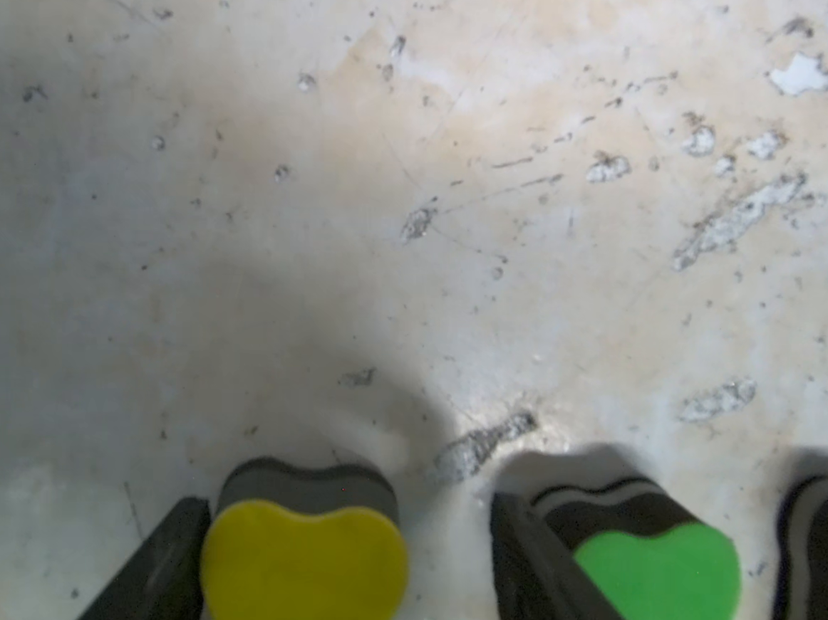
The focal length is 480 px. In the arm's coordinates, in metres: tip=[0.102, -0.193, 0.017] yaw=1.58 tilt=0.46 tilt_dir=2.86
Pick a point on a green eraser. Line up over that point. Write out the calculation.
Green eraser: pixel (660, 583)
Going straight down, the gripper lands at: (359, 519)
Error right in the image ≈ 0.060 m
Error up in the image ≈ -0.013 m
Image right, in the arm's axes = (cos(yaw), sin(yaw)) = (cos(1.58), sin(1.58)) = (-0.009, 1.000)
Image up, in the arm's axes = (-sin(yaw), cos(yaw)) = (-1.000, -0.009)
Move = error right * image right + error up * image up = 0.060 * (-0.009, 1.000) + (-0.013) * (-1.000, -0.009) = (0.012, 0.060) m
Target = tip + move = (0.102, -0.193) + (0.012, 0.060) = (0.114, -0.133) m
Distance to move = sqrt(0.012^2 + 0.060^2) = 0.061 m
Already lined up (within 0.02 m)? 0.061 >= 0.02, so no
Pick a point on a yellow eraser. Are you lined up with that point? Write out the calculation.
Yellow eraser: pixel (304, 576)
Going straight down, the gripper lands at: (359, 519)
Error right in the image ≈ -0.011 m
Error up in the image ≈ -0.002 m
Image right, in the arm's axes = (cos(yaw), sin(yaw)) = (cos(1.58), sin(1.58)) = (-0.009, 1.000)
Image up, in the arm's axes = (-sin(yaw), cos(yaw)) = (-1.000, -0.009)
Move = error right * image right + error up * image up = -0.011 * (-0.009, 1.000) + (-0.002) * (-1.000, -0.009) = (0.002, -0.011) m
Target = tip + move = (0.102, -0.193) + (0.002, -0.011) = (0.104, -0.204) m
Distance to move = sqrt(0.002^2 + (-0.011)^2) = 0.011 m
Lined up (within 0.02 m)? 0.011 < 0.02, so yes
